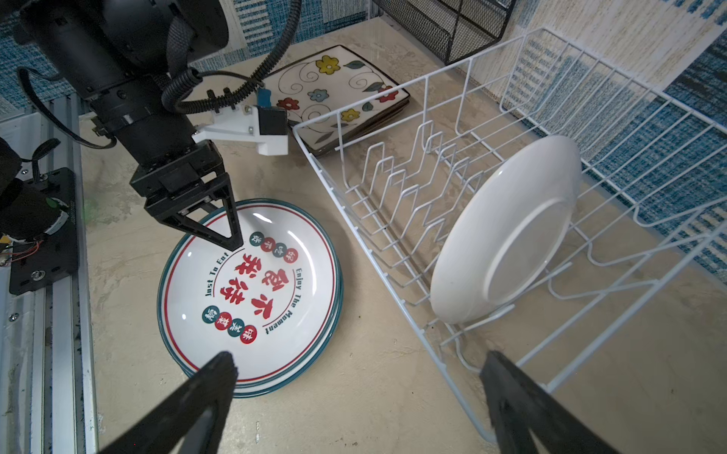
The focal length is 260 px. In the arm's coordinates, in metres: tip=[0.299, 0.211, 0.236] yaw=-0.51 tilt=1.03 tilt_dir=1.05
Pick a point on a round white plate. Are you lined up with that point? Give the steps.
Round white plate: pixel (511, 226)
Spot straight below the gripper: (355, 387)
Offset right in the picture ≈ 0.117 m
Offset up in the picture ≈ 0.093 m
Picture right, in the arm's axes = (cos(yaw), sin(yaw)) = (cos(-0.51), sin(-0.51)) = (0.873, -0.488)
Picture up, in the arm's axes = (-sin(yaw), cos(yaw)) = (0.488, 0.873)
Move = offset right × picture right + offset up × picture up = 0.117 × (0.873, -0.488) + 0.093 × (0.488, 0.873) = (0.148, 0.024) m
New position = tip + move = (0.299, 0.211) + (0.148, 0.024) = (0.447, 0.235) m
Distance to move = √(0.148² + 0.024²) = 0.150 m
Lined up (within 0.02 m)? 0.150 ≥ 0.02, so no
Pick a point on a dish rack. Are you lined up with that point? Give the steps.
Dish rack: pixel (402, 177)
Spot straight below the gripper: (355, 387)
Offset right in the picture ≈ 0.078 m
Offset up in the picture ≈ 0.275 m
Picture right, in the arm's axes = (cos(yaw), sin(yaw)) = (cos(-0.51), sin(-0.51)) = (0.873, -0.488)
Picture up, in the arm's axes = (-sin(yaw), cos(yaw)) = (0.488, 0.873)
Move = offset right × picture right + offset up × picture up = 0.078 × (0.873, -0.488) + 0.275 × (0.488, 0.873) = (0.202, 0.202) m
New position = tip + move = (0.299, 0.211) + (0.202, 0.202) = (0.501, 0.413) m
Distance to move = √(0.202² + 0.202²) = 0.286 m
Lined up (within 0.02 m)? 0.286 ≥ 0.02, so no
